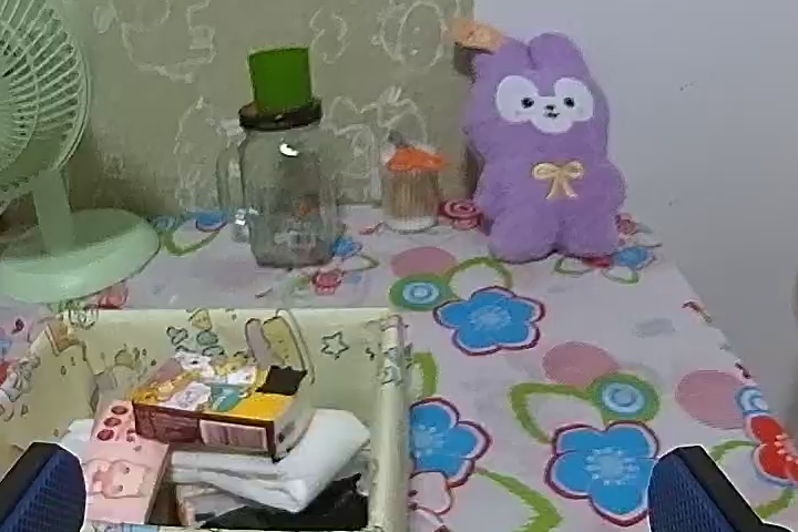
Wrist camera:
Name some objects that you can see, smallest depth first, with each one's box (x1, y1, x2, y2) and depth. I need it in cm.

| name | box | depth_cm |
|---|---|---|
| pink box | [81, 402, 170, 523] | 27.7 |
| white folded cloth | [170, 409, 370, 513] | 30.0 |
| glass jar | [217, 102, 340, 267] | 56.3 |
| purple plush toy | [463, 33, 626, 262] | 56.9 |
| small orange-lidded jar | [381, 143, 446, 233] | 61.4 |

